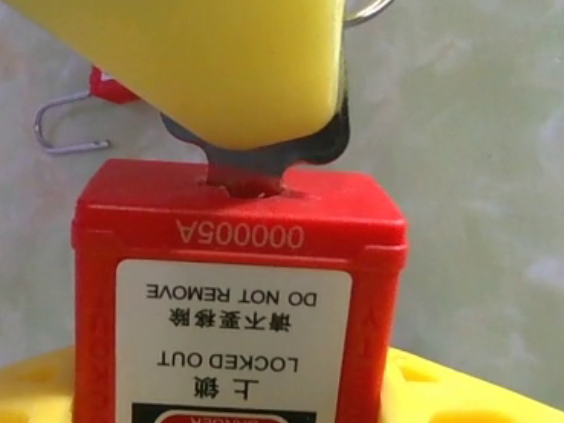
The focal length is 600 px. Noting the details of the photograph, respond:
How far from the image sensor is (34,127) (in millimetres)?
324

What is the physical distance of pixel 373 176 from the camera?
0.228m

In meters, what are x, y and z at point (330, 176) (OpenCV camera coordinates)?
(0.006, -0.005, 0.083)

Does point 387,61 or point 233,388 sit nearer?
point 233,388

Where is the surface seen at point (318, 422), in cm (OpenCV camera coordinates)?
(0.4, 2.5, 7.6)

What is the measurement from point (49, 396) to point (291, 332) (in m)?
0.030

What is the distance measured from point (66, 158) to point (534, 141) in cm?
22.5

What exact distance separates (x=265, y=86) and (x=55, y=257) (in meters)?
0.272

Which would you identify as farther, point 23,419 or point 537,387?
point 537,387

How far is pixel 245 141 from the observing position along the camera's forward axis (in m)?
0.072

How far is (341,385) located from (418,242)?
0.488 feet

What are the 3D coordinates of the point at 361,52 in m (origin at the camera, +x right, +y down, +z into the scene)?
(0.031, -0.063, 0.236)

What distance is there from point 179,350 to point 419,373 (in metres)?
0.034

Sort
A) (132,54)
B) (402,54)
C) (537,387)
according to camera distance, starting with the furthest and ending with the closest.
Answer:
(402,54)
(537,387)
(132,54)

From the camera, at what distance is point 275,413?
7.5cm

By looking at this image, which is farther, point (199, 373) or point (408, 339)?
point (408, 339)

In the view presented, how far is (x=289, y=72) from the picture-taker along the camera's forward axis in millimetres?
61

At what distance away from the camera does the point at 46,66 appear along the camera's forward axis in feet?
1.082

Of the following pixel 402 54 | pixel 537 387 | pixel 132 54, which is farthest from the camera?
pixel 402 54

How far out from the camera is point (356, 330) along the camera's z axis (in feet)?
0.237

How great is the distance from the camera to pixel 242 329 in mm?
71

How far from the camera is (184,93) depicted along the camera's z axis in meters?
0.062
